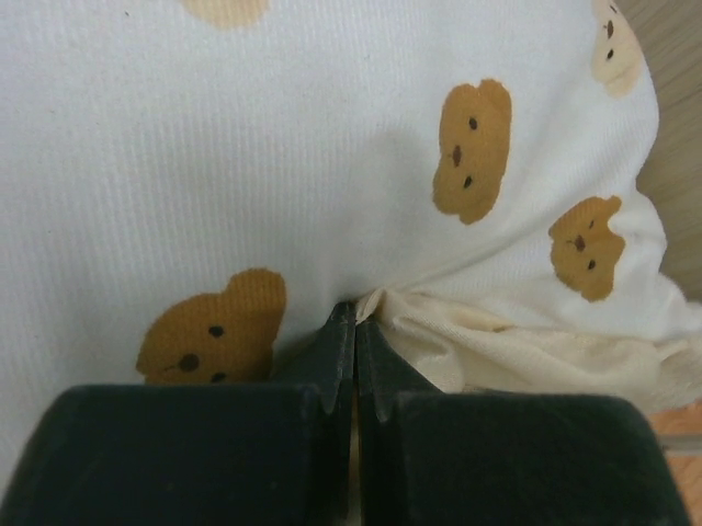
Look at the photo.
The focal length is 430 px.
How far is the spot at (518, 355) to the spot at (350, 22)? I need it in mm. Just the number. 106
In three-dimensional space, how far apart are the spot at (44, 137) and the spot at (103, 321)? I need it in mm. Just the number. 36
Is the spot at (103, 321) nearer than 200 millimeters to the camera or not? (yes/no) Yes.
Let me know the depth of the spot at (89, 47). I need it in mm. Just the number. 73
